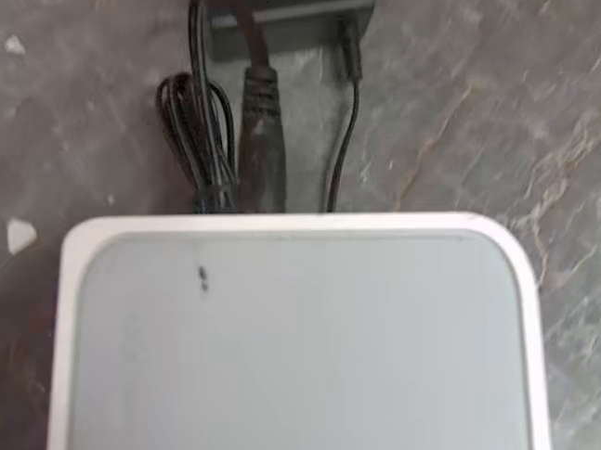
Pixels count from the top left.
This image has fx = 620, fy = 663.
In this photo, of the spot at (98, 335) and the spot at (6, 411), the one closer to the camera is the spot at (98, 335).
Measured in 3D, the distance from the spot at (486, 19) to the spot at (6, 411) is 19 centimetres.
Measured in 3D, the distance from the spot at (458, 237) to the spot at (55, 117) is 15 centimetres.
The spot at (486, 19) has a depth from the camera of 21 centimetres.
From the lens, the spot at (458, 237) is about 9 centimetres away.
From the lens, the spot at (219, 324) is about 9 centimetres away.
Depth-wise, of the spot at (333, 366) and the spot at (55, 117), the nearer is the spot at (333, 366).
